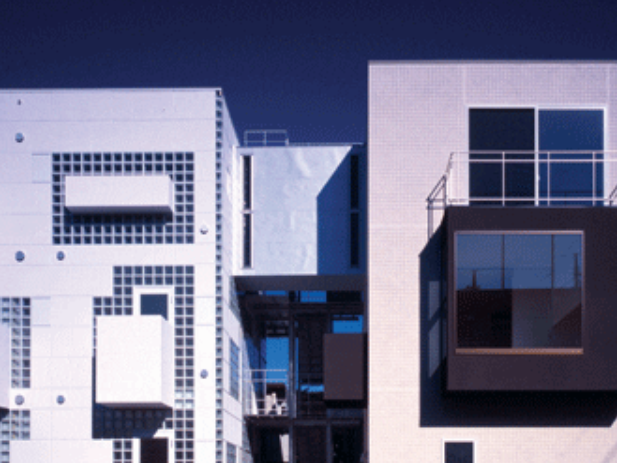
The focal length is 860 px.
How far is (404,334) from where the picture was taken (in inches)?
667

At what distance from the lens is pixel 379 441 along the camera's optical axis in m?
16.7

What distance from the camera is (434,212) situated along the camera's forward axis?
17254mm

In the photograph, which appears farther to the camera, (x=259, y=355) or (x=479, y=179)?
(x=259, y=355)

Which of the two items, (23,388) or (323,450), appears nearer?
(23,388)

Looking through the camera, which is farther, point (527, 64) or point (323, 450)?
point (323, 450)

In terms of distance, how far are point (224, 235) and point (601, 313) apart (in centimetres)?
819

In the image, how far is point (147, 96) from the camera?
1908cm

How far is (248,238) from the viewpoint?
65.5ft

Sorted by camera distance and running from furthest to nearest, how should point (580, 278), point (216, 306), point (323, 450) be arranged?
1. point (323, 450)
2. point (216, 306)
3. point (580, 278)

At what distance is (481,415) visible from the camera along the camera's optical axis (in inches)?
649

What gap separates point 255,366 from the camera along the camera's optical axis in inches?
902

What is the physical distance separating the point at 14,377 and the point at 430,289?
8.94 metres

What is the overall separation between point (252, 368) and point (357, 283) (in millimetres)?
4152

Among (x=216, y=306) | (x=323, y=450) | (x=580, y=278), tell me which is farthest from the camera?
(x=323, y=450)

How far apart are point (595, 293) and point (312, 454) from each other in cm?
1054

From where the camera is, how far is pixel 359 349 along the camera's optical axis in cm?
1741

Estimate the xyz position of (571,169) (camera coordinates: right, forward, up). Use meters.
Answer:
(5.33, 17.07, 1.26)

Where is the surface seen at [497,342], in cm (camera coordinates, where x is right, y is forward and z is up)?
(350, 1560, -205)

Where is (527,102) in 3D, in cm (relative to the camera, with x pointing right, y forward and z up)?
(451, 1738, 266)

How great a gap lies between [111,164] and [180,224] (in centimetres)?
196

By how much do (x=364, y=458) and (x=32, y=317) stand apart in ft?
25.1

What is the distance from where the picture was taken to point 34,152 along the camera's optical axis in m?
19.2
